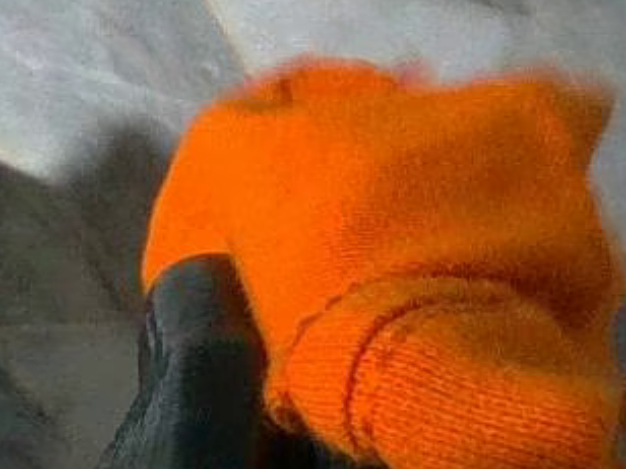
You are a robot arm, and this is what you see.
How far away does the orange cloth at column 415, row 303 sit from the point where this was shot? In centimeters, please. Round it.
It's roughly 6 centimeters from the lens.
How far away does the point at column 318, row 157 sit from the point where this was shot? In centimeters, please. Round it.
It's roughly 8 centimeters from the lens.
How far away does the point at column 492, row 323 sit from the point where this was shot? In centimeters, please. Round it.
It's roughly 6 centimeters from the lens.
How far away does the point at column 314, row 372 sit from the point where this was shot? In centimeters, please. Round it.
It's roughly 6 centimeters from the lens.
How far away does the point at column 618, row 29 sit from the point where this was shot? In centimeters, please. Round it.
It's roughly 69 centimeters from the lens.
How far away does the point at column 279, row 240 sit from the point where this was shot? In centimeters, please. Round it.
It's roughly 7 centimeters from the lens.
